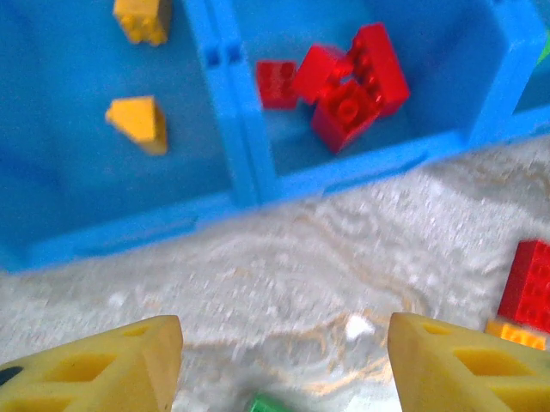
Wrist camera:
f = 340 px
<question>Sweeping right in the camera image, does the gripper travel toward or away from the yellow brick at x=143, y=19?</question>
<answer>away from</answer>
<question>Should someone behind the camera, looking the same way, grab the blue bin at x=468, y=53 with their left or right hand if they want to reach across their body?</question>
<answer>left</answer>
<question>If the wrist turned the camera toward the yellow brick at x=143, y=19, would it be turning right or left?</question>
<answer>left</answer>
